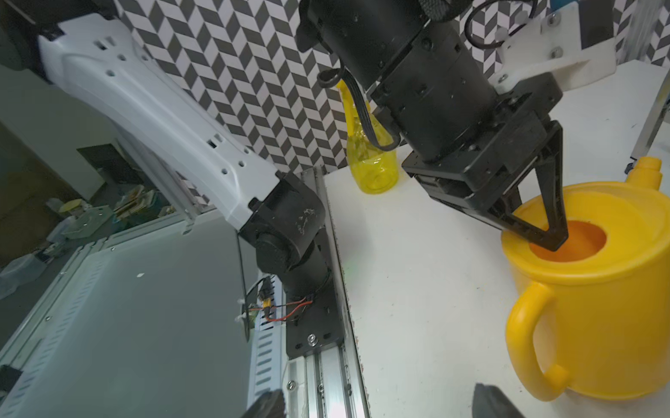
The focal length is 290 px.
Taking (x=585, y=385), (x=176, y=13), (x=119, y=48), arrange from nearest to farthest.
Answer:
(x=585, y=385), (x=119, y=48), (x=176, y=13)

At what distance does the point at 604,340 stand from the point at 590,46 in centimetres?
16.5

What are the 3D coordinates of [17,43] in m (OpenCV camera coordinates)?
(-0.242, -0.116, 0.251)

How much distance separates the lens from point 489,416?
0.064m

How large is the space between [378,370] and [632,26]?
819 mm

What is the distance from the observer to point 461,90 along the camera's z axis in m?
0.161

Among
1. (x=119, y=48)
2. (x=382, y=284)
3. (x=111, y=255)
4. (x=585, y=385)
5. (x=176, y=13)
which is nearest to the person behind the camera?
(x=585, y=385)

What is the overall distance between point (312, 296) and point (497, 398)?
303 millimetres

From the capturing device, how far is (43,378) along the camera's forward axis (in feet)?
1.370

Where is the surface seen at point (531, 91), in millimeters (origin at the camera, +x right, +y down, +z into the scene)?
(103, -57, 148)

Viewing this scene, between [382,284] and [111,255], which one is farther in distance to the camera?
[111,255]

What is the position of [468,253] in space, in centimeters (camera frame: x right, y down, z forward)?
(17.3, 5.4, 35.5)

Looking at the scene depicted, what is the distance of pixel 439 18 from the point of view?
143 mm

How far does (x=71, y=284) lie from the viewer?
0.573 meters

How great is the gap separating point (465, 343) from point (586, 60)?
0.238 m

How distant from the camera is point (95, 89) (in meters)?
0.262

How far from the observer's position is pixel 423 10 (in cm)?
15.1

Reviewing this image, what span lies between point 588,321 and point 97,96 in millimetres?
395

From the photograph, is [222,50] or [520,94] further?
[222,50]

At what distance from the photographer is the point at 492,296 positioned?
11.94 inches

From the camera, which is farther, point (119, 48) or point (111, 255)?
point (111, 255)

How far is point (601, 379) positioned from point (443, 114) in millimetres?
194

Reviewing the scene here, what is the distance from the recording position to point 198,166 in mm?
280
